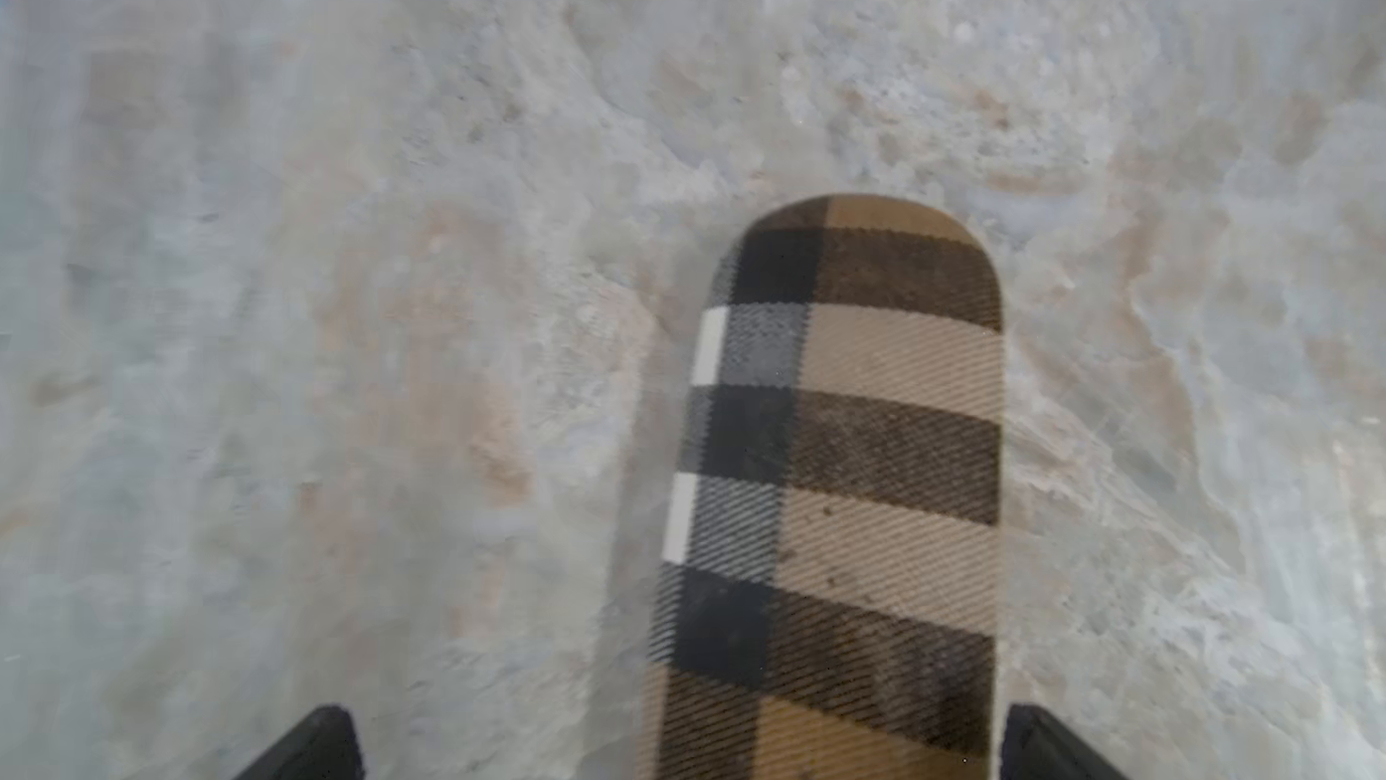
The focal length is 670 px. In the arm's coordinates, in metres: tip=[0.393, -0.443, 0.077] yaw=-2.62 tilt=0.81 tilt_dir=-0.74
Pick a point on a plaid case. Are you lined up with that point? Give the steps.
Plaid case: pixel (811, 763)
Going straight down, the gripper lands at: (723, 703)
Gap right in the image ≈ 0.014 m
Gap up in the image ≈ -0.007 m
Image right, in the arm's axes = (cos(yaw), sin(yaw)) = (cos(-2.62), sin(-2.62)) = (-0.867, -0.498)
Image up, in the arm's axes = (-sin(yaw), cos(yaw)) = (0.498, -0.867)
Move = gap right × image right + gap up × image up = 0.014 × (-0.867, -0.498) + (-0.007) × (0.498, -0.867) = (-0.016, -0.001) m
Target = tip + move = (0.393, -0.443) + (-0.016, -0.001) = (0.377, -0.444) m
Distance to move = √((-0.016)² + (-0.001)²) = 0.016 m
Lined up (within 0.02 m)? 0.016 < 0.02, so yes
